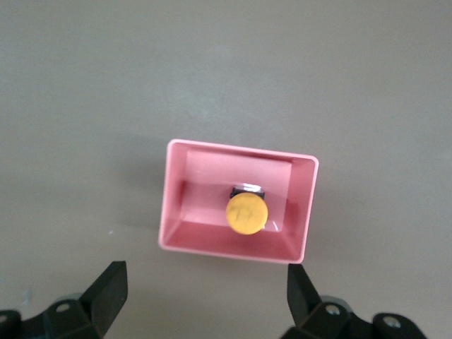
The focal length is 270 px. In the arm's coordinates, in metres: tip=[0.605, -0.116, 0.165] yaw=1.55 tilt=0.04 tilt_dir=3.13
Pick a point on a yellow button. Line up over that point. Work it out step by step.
Yellow button: at (247, 211)
Where the gripper would land: (217, 208)
Gap right in the picture ≈ 0.030 m
Gap up in the picture ≈ 0.016 m
Picture right, in the arm's axes = (cos(yaw), sin(yaw)) = (cos(1.55), sin(1.55)) = (0.021, 1.000)
Picture up, in the arm's axes = (-sin(yaw), cos(yaw)) = (-1.000, 0.021)
Move = gap right · picture right + gap up · picture up = 0.030 · (0.021, 1.000) + 0.016 · (-1.000, 0.021) = (-0.015, 0.030) m
Goal = tip + move = (0.605, -0.116) + (-0.015, 0.030) = (0.590, -0.086) m
Distance to move = √((-0.015)² + 0.030²) = 0.034 m
Already lined up (within 0.02 m)? 0.034 ≥ 0.02, so no
